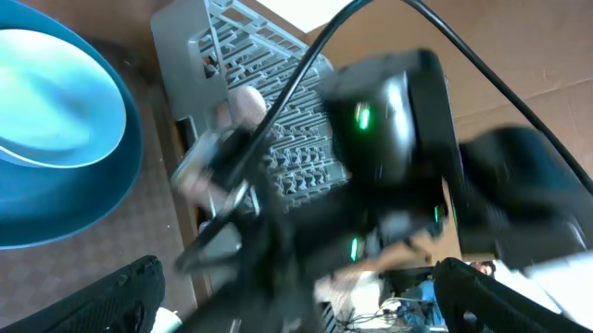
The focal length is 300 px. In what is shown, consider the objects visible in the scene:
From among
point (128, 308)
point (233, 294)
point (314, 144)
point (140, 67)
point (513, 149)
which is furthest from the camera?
point (314, 144)

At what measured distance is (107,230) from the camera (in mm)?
311

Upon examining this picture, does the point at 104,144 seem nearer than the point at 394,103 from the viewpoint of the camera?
No

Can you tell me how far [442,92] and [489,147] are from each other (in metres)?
0.07

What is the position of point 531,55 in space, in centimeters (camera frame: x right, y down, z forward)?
(58.4, -28.2, 74.7)

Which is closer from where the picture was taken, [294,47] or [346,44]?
[294,47]

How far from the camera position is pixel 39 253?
258 millimetres

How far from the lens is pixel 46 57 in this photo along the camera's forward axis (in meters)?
0.27

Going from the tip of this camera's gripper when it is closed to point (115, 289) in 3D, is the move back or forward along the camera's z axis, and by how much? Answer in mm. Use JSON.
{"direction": "back", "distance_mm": 22}

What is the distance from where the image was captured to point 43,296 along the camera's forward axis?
0.832 ft

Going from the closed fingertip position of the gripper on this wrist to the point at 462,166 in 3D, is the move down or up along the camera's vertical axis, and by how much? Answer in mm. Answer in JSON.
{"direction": "up", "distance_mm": 34}

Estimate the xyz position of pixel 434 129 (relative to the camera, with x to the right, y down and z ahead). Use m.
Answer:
(0.073, -0.020, 0.163)

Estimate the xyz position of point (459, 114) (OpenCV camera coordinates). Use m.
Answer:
(0.443, -0.147, 0.828)

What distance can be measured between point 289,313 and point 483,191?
0.426 feet

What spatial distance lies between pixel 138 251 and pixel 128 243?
0.01 meters

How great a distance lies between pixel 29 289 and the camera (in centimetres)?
24.7

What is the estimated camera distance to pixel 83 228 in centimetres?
25.2

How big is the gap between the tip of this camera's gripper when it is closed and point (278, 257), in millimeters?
74

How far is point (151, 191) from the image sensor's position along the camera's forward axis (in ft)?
1.20

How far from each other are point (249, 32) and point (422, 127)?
0.47 metres

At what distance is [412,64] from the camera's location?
15.0cm

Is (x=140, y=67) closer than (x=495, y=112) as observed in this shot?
Yes

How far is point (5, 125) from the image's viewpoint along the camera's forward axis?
25.1cm

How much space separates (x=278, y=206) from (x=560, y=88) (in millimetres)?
870

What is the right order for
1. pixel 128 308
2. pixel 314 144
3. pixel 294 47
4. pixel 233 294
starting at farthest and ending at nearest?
pixel 314 144
pixel 294 47
pixel 233 294
pixel 128 308

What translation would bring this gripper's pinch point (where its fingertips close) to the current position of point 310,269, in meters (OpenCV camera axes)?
(0.008, 0.030, 0.092)

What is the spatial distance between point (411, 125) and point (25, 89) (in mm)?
324
